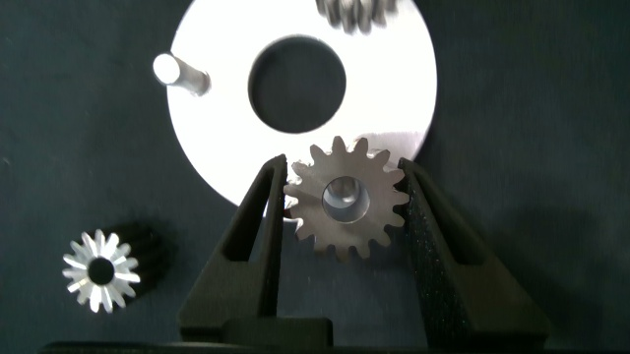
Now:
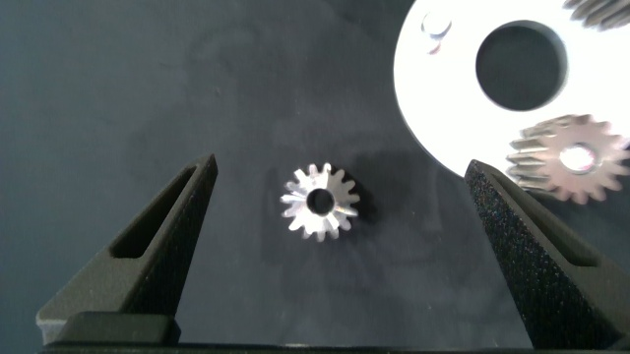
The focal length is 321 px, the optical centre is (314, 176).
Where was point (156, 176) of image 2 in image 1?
out of view
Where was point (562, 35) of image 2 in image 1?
[332, 46]
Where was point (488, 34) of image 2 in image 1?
[256, 59]
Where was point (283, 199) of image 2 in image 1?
[64, 273]
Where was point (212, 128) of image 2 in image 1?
[9, 202]
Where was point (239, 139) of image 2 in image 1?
[39, 209]
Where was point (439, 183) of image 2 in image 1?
hidden
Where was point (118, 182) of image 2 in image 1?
out of view
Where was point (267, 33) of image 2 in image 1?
[44, 94]
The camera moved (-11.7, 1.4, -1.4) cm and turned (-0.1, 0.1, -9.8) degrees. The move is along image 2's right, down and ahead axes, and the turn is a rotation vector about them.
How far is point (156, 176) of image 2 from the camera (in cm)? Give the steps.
Same point in image 1: out of view, so can't triangulate
Estimated depth ≈ 20.7 cm
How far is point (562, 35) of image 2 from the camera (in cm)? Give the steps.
Same point in image 1: (332, 46)
Lens distortion: small
With the camera's turn undone = (332, 46) rotated by (0.1, -0.1, 9.8) degrees = (353, 50)
Parallax in x = 353 - 562 = -209 px
Pixels from centre = 353 - 314 = 39 px
Depth = (focal length * move right - pixels from centre * move ahead) / parallax = (321 * (-11.7) - 39 * (-1.4)) / (-209) = (-3755.7 - (-54.6)) / (-209) = -3701.1 / (-209) = 17.7 cm
